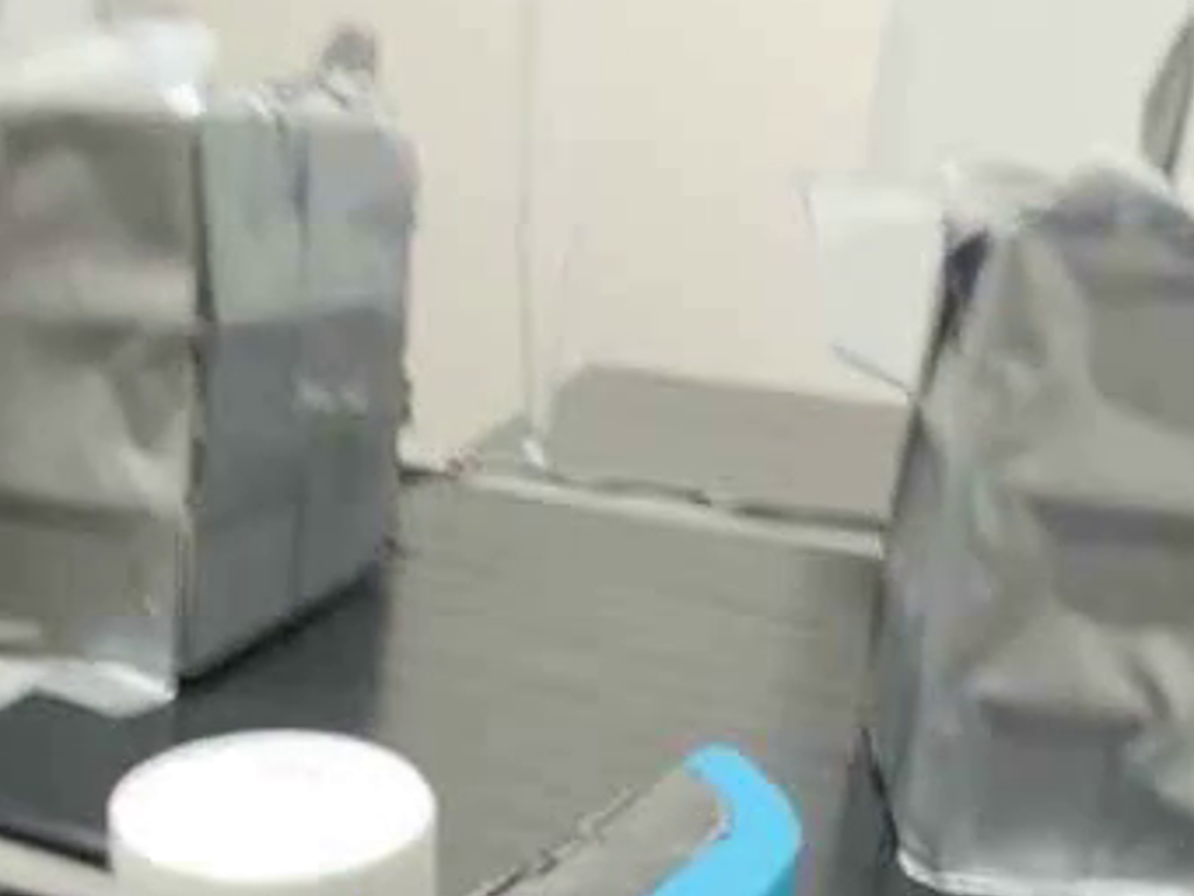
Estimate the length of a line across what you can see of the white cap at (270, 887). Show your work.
Actual size ≈ 4.0 cm
Endpoints: (112, 892), (434, 883)
Apparent size = √((434 − 112)² + (892 − 883)²) = 322 px
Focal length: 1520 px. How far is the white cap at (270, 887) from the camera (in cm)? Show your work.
Distance from the camera = focal length × actual size / apparent size = 1520 × 4.0 / 322 = 18.9 cm
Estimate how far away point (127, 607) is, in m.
0.306
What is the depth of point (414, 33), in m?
1.143
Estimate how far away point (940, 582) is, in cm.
25.2
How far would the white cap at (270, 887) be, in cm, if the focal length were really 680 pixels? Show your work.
Distance from the camera = focal length × actual size / apparent size = 680 × 4.0 / 322 = 8.4 cm
